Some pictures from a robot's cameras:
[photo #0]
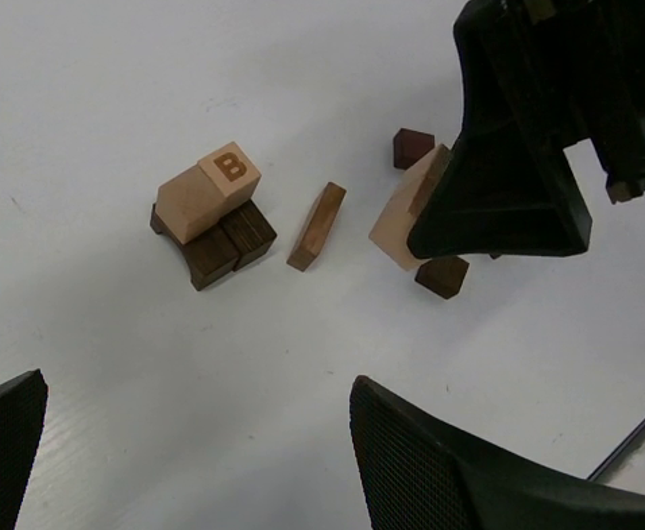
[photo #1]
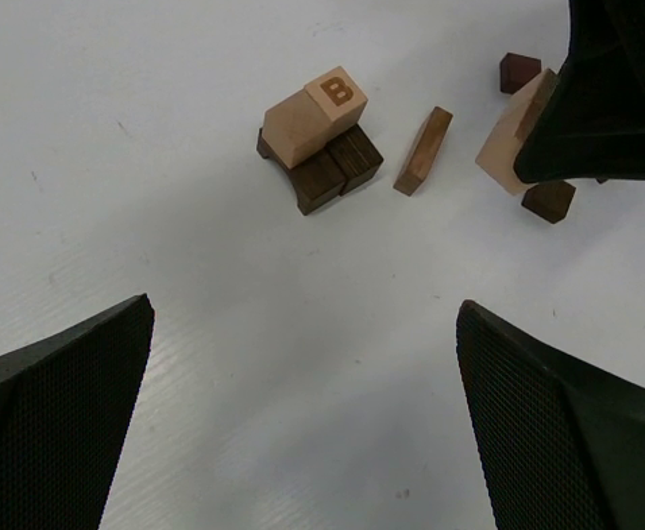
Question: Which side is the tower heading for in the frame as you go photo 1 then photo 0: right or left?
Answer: left

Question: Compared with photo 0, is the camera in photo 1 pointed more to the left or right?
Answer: left

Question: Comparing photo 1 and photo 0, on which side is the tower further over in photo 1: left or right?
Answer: right

